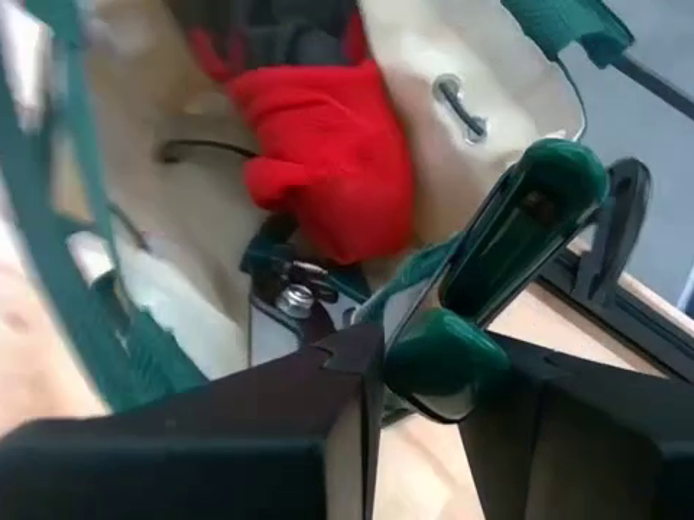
- Note to self: check how much farther the spot at <365, 97> is from the camera than the spot at <495, 236>. Tell me briefly.
- Close to 84 mm.
- Can you tell how far the spot at <502, 291> is from the camera? Tell me briefly.
- Maybe 89 mm.
- Range to the spot at <339, 243>? Tell me briefly.
- Around 173 mm.
- Which is farther out, the spot at <234, 33> or the spot at <54, 296>? Answer in a sentence.
- The more distant is the spot at <234, 33>.
- So how far away from us is the spot at <343, 370> in this picture? Tell me briefly.
- Maybe 65 mm.
- Determine the distance from the spot at <365, 97> to the spot at <54, 296>. Answer in a sentence.
- The distance is about 119 mm.
